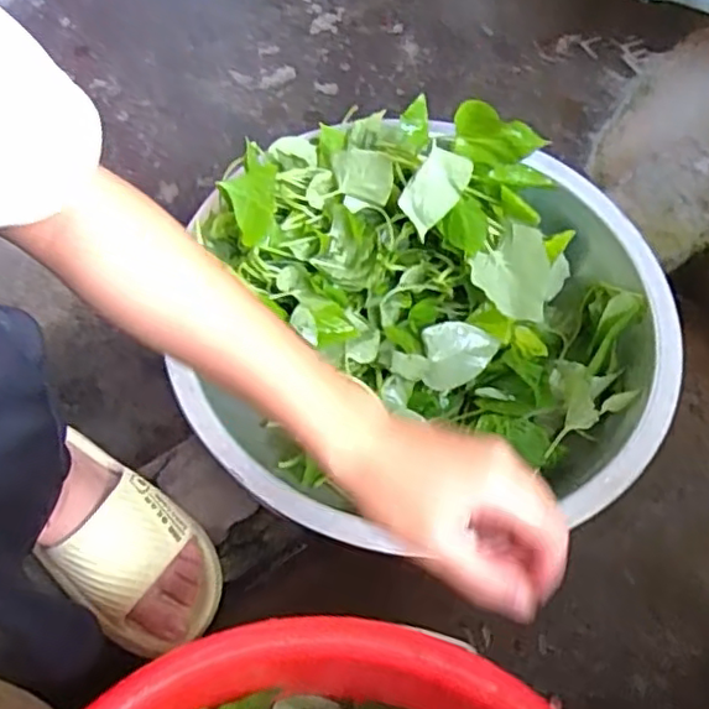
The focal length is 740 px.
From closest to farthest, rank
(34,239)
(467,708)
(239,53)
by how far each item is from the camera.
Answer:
1. (34,239)
2. (467,708)
3. (239,53)

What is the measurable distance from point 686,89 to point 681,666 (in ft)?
2.82

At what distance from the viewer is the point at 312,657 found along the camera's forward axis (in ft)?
1.31

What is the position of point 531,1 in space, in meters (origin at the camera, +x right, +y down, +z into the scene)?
(0.300, -0.599, 1.249)

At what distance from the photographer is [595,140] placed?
1.08 m

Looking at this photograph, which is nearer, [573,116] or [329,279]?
[329,279]

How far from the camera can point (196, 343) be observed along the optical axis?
14.78 inches

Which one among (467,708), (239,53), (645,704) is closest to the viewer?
(467,708)

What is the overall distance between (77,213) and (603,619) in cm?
65.3

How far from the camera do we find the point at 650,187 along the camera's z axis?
2.879 ft

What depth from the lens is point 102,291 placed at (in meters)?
0.38

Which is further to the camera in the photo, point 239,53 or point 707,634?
point 239,53

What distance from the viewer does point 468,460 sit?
13.90 inches

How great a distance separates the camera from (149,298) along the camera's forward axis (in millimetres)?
367

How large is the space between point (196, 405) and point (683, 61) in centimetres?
103.9

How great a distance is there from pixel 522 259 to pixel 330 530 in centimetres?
27.4

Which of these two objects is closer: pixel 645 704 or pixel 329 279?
pixel 329 279

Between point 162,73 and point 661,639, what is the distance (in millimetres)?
995

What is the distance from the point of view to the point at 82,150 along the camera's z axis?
0.35m

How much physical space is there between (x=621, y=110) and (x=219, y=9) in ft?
2.11

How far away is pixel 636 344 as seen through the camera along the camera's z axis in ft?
2.15

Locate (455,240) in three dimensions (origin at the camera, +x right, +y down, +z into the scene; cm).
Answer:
(8.5, -9.6, 61.8)

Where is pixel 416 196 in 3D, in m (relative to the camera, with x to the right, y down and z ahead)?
(0.050, -0.128, 0.594)
